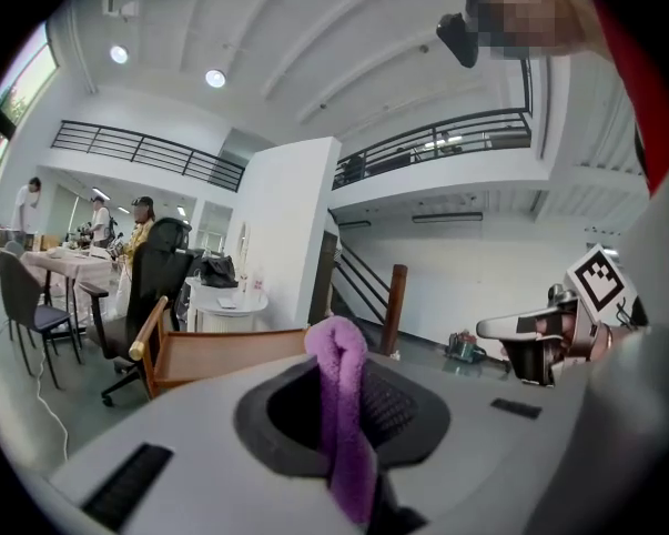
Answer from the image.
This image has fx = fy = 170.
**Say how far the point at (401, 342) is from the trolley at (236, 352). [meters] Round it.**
2.7 m

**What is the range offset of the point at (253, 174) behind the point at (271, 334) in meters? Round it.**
2.2 m

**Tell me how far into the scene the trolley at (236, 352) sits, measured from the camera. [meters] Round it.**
0.5 m

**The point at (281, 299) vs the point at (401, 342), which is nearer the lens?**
the point at (281, 299)

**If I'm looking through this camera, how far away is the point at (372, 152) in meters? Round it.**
3.1 m

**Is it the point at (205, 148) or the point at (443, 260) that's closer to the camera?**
the point at (443, 260)

